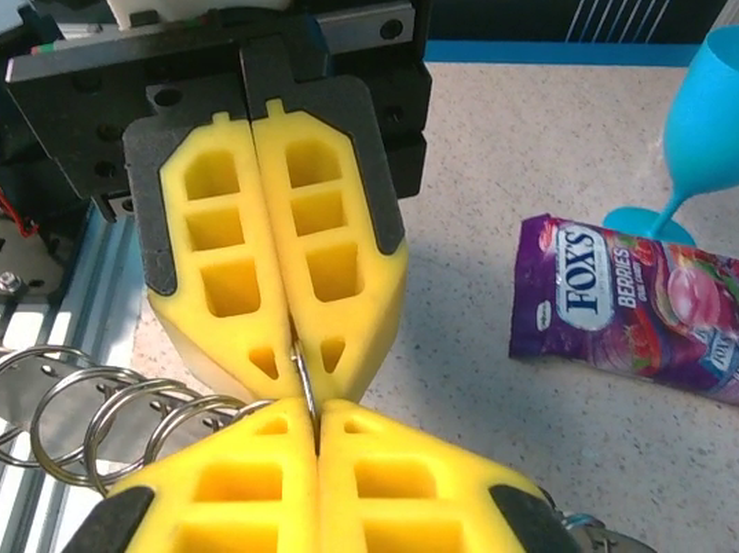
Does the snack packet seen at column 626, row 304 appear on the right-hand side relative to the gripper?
Yep.
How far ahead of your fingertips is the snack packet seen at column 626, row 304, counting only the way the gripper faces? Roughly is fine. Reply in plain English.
The axial distance from the jaws to the snack packet seen at column 626, row 304 is 0.23 m.
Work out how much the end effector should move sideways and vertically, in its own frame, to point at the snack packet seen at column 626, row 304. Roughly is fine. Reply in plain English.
The alignment correction needed for the snack packet seen at column 626, row 304 in the tool frame is 0.21 m right and 0.13 m down.
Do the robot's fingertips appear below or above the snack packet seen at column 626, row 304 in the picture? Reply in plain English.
In the picture, the robot's fingertips are below the snack packet seen at column 626, row 304.
